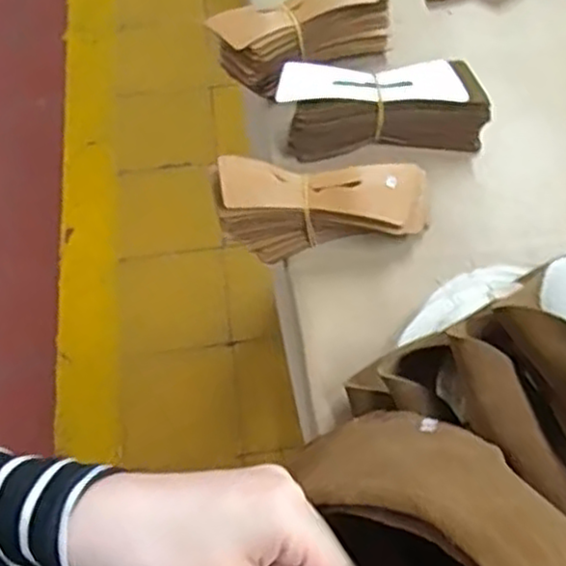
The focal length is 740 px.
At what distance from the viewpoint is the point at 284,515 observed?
302mm

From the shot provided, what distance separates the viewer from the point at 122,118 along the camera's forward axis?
1.472m

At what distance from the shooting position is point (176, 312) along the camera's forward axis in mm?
1297

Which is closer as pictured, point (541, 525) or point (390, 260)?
point (541, 525)

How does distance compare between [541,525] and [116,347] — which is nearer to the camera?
[541,525]

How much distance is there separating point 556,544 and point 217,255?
1099mm

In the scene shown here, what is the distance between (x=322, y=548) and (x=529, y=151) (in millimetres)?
349

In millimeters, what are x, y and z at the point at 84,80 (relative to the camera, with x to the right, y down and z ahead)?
(-392, -402, 1511)

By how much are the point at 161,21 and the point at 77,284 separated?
0.611m

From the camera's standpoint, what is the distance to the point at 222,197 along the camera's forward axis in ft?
1.499

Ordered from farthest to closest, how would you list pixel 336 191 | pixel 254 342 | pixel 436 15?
1. pixel 254 342
2. pixel 436 15
3. pixel 336 191

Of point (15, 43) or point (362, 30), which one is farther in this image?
point (15, 43)

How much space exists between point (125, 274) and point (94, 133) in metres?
0.311

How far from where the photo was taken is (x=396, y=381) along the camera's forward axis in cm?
39.8

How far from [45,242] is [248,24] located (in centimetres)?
96.9

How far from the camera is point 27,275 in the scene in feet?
4.581

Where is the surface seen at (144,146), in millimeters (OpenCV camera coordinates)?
(-263, -261, 1442)

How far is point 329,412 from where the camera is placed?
1.480 feet

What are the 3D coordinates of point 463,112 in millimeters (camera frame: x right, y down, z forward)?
(124, -117, 506)

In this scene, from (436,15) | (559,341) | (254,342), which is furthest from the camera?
(254,342)

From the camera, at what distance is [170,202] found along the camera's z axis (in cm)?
138.9

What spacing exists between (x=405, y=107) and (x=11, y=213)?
1.074 m

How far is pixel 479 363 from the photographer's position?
1.163ft
